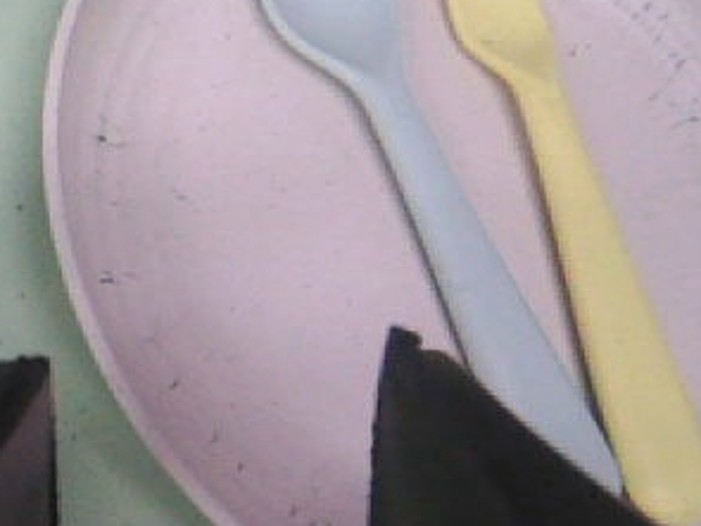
From where this photo was taken, how far away is the plate at x=236, y=239 in cm? Format: JSON
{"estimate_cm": 25.2}
What's the z-distance of the point at x=523, y=322 from the camera in cm? Format: JSON
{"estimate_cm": 26.2}
Give me the range from the camera to the point at x=136, y=15. (in cm) Format: JSON
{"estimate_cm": 25.1}
Who's farther from the camera here, the point at x=538, y=105 or the point at x=321, y=517? Format: JSON
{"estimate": "point at x=538, y=105"}
depth check: the point at x=379, y=324 beyond the point at x=388, y=351? Format: JSON
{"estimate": true}
What is the distance between the camera and the point at x=17, y=27 in cm? Format: JSON
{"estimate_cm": 25.1}
Let me check the distance from the plate at x=236, y=239 to the point at x=17, y=27. (in cm) Format: JSON
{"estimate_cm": 6.8}
